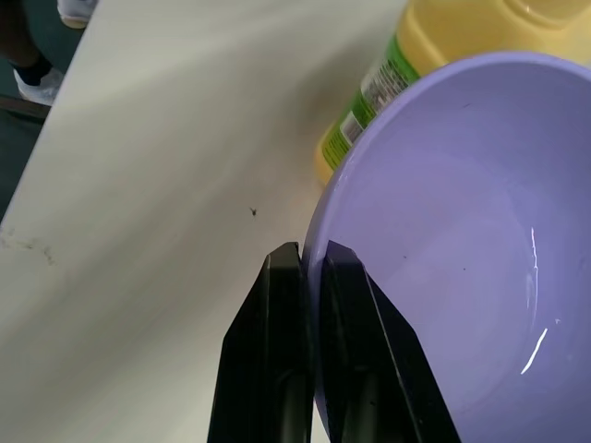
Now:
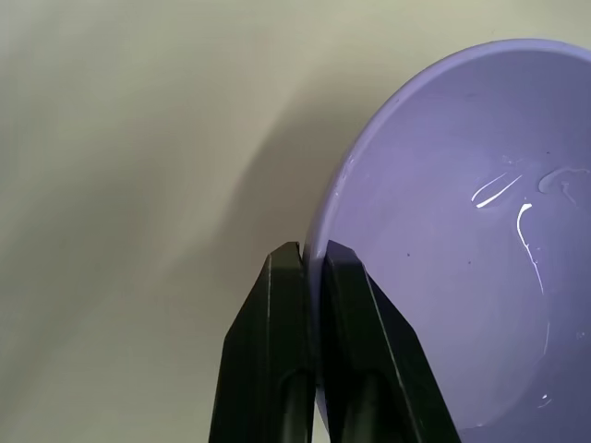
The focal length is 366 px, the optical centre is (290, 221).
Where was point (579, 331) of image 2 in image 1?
out of view
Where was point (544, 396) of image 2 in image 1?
out of view
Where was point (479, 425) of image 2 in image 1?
out of view
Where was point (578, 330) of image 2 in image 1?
out of view
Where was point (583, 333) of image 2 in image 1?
out of view
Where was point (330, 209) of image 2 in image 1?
moved
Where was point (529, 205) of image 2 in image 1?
hidden
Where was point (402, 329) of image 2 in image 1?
on the gripper
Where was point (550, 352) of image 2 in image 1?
out of view
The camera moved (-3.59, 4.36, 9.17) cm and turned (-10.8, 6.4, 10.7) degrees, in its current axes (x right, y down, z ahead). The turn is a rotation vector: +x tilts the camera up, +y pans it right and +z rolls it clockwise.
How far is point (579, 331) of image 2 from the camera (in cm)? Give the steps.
In image 1: out of view, so can't triangulate
Estimated depth ≈ 13.8 cm
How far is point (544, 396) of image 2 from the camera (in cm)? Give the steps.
In image 1: out of view, so can't triangulate
Estimated depth ≈ 13.6 cm
